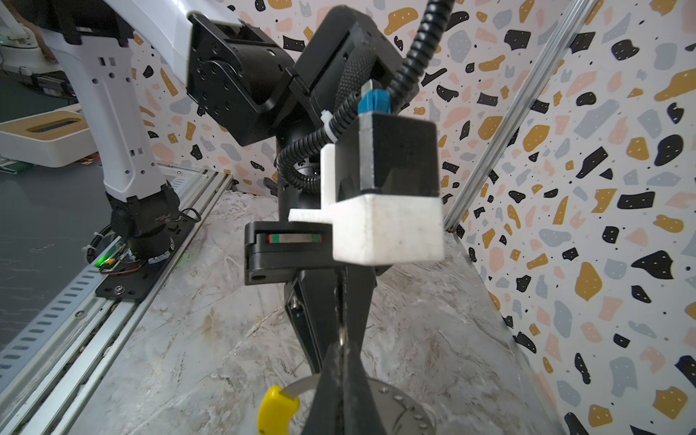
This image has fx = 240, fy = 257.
Give an estimate of the distance between the surface at (435, 170) and the surface at (323, 42). (in millimeters) Roughly is fine. Format: JSON
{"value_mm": 125}
between the surface at (546, 185) and the surface at (108, 350) which is further from camera
Format: JSON
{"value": "surface at (546, 185)"}
What is the distance between the camera and the surface at (387, 377)? (in millimeters) Roughly is fine. Format: JSON
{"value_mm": 414}
I want to know how far the surface at (477, 362) is from the camera. (in millimeters) Roughly is fine. Format: JSON
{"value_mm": 476}
In terms of depth, which comes first from the camera: the surface at (435, 170) or the surface at (323, 42)? Format: JSON
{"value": "surface at (435, 170)"}
Can you estimate how far the surface at (387, 377) is from the surface at (546, 185)? (in millimeters) Roughly is fine. Format: JSON
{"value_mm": 517}
Give the 3D distance separating the surface at (108, 350) and the surface at (85, 144). (in millimeters) Roughly is fine. Format: JSON
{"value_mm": 536}
